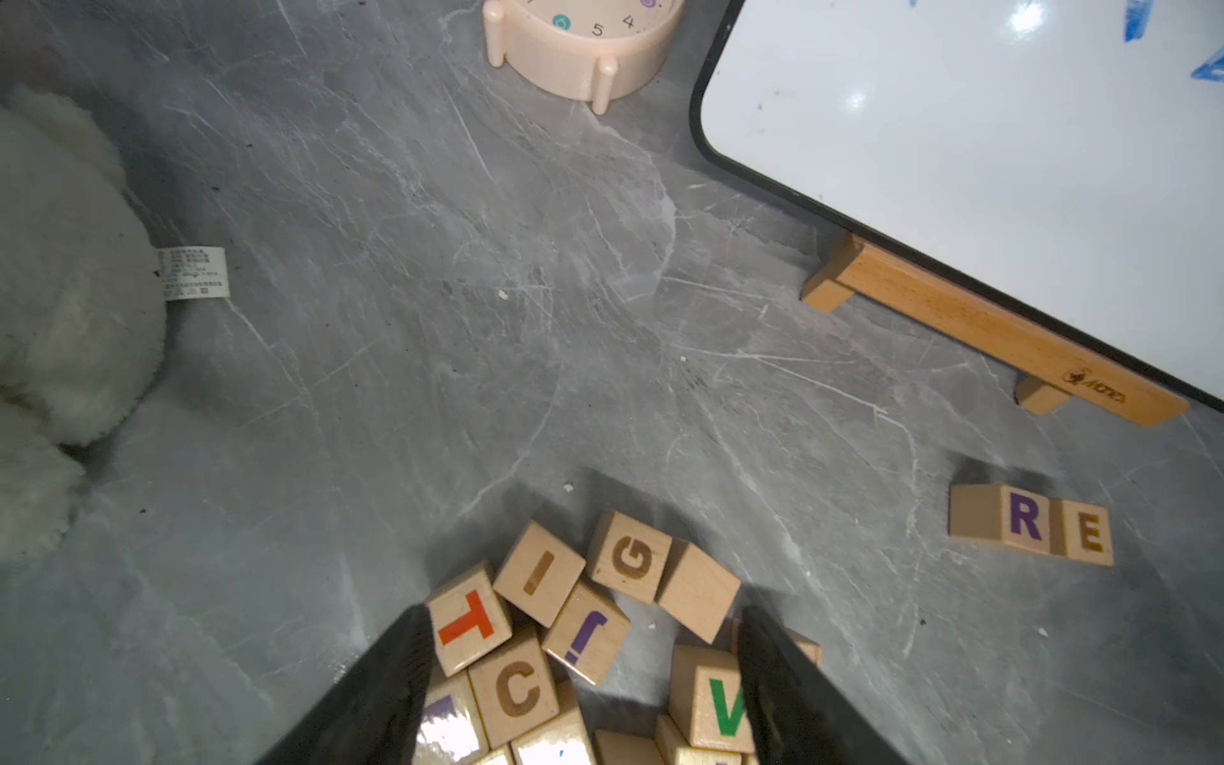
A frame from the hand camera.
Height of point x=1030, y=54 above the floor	12.2 cm
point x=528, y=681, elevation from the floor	2.9 cm
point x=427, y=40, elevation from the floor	0.0 cm
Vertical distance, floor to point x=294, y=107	0.0 cm
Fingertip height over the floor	12.3 cm
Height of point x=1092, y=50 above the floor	12.9 cm
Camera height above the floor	22.6 cm
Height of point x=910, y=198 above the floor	7.2 cm
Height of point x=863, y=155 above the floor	7.8 cm
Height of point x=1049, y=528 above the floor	3.0 cm
